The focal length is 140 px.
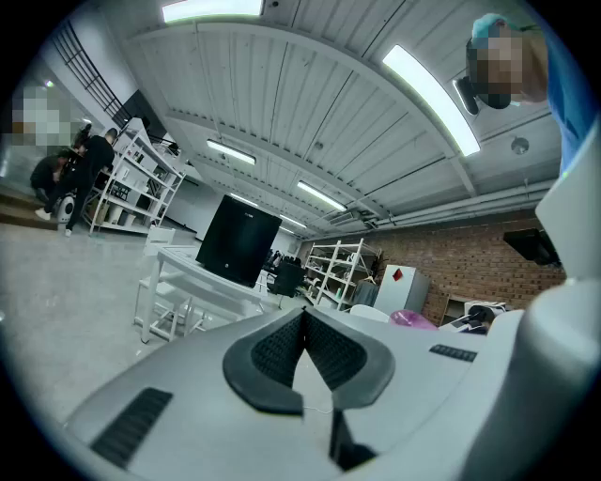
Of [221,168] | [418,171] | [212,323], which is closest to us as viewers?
[212,323]

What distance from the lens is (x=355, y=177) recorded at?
2.476m

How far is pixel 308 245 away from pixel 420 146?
4.513m

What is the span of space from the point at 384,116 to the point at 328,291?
3.565m

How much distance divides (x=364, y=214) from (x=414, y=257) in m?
1.688

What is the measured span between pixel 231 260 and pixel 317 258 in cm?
407.4

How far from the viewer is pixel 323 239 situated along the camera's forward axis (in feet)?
17.375

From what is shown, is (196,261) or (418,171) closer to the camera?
(196,261)

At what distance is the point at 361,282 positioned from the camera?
2563mm

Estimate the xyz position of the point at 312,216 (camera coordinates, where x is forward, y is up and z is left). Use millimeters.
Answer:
(4914, 784, -369)

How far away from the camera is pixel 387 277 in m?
1.946

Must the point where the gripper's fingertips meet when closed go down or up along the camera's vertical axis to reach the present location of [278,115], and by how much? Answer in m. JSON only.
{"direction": "up", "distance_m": 1.919}

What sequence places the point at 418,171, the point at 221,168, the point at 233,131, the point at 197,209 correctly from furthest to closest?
1. the point at 197,209
2. the point at 221,168
3. the point at 233,131
4. the point at 418,171

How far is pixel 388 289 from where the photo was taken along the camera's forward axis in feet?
5.999

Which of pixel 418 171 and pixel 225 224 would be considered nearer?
pixel 225 224

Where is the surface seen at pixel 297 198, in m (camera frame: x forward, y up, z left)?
(4.390, 1.275, 0.142)

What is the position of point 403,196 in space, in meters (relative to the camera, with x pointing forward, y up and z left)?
(2.346, 0.816, -1.967)

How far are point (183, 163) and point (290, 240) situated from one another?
4.519m

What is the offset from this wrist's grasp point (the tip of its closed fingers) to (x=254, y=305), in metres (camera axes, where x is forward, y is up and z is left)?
(0.700, -0.363, 0.298)

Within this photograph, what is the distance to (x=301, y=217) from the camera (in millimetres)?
5239

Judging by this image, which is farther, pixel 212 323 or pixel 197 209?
pixel 197 209

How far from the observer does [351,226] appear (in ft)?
13.738

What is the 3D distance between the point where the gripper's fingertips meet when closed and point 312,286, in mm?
4517

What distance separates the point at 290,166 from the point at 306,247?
3.161m

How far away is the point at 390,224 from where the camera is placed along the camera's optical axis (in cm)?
276.5

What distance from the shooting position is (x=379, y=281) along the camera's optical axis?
2.415m

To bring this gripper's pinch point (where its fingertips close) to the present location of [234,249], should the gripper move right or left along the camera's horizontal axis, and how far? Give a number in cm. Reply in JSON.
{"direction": "left", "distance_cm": 42.3}
